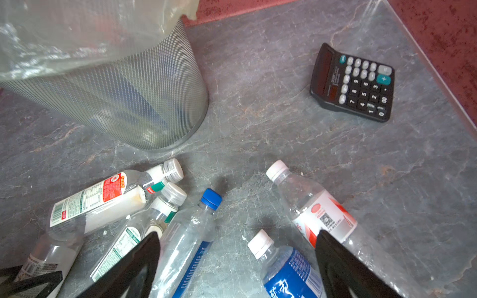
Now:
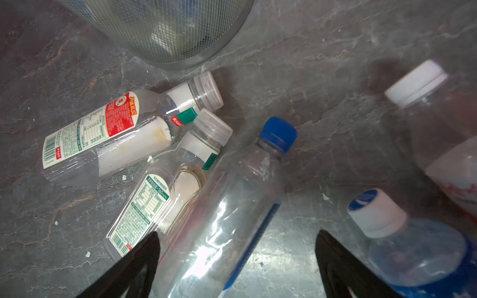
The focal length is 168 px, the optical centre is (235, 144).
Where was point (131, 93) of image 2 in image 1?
[122, 173]
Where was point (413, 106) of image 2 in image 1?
[276, 182]
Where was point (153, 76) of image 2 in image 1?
[138, 156]
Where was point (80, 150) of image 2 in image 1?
[80, 212]
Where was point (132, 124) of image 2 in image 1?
[120, 194]
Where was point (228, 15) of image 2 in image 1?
[188, 125]
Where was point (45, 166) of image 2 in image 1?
[51, 225]
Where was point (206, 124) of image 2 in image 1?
[168, 192]
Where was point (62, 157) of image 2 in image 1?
[66, 218]
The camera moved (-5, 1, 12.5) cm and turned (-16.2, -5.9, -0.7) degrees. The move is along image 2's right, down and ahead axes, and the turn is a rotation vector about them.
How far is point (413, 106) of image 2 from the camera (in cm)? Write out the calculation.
Match in image 1: (276, 182)
Lens distortion: small
With the camera's turn undone = (276, 182) rotated by (16.2, 5.9, 0.7) degrees = (294, 135)
Shift in x = 294 − 413 = -119 px
Pixels from centre = 294 − 235 = 59 px
Depth = (focal length × move right − pixels from centre × move ahead) / shift = (168 × (-5) − 59 × 12.5) / (-119) = (-840 − 737.5) / (-119) = -1577.5 / (-119) = 13.3 cm
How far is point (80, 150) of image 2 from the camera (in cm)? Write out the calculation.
Match in image 1: (80, 212)
Lens distortion: small
With the camera's turn undone = (80, 212) rotated by (16.2, 5.9, 0.7) degrees = (117, 157)
Shift in x = 117 − 80 = 37 px
Pixels from centre = 117 − 235 = -118 px
Depth = (focal length × move right − pixels from centre × move ahead) / shift = (168 × (-5) − (-118) × 12.5) / 37 = (-840 − (-1475)) / 37 = 635 / 37 = 17.2 cm
